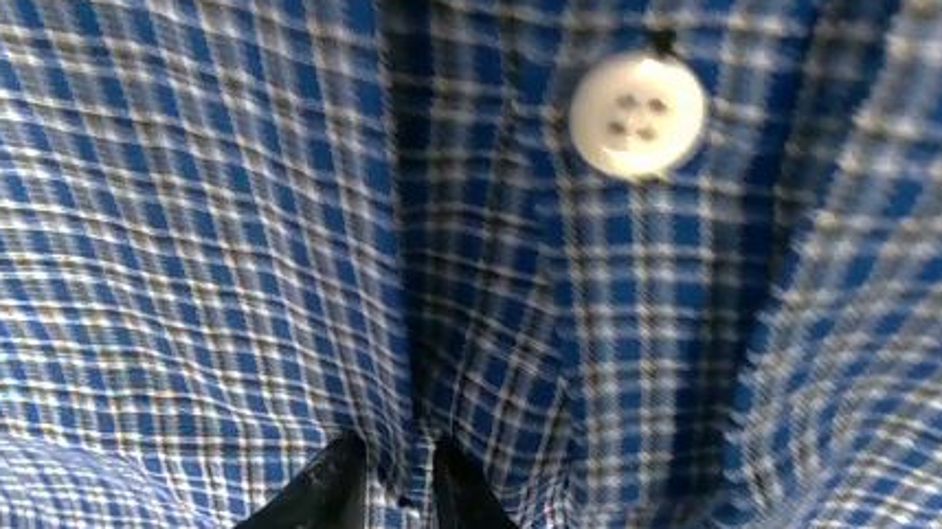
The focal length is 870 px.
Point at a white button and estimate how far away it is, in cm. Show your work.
Pixel: (637, 115)
Edges: (582, 156), (693, 73)
Span in pixels = sqrt((693 - 582)^2 + (156 - 73)^2) = 139 px
True span ≈ 1.3 cm
Depth = focal length * true span / span in pixels = 870 * 1.3 / 139 = 8.1 cm
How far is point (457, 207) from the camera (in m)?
0.105
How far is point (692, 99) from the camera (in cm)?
8.5
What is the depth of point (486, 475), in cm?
13.4
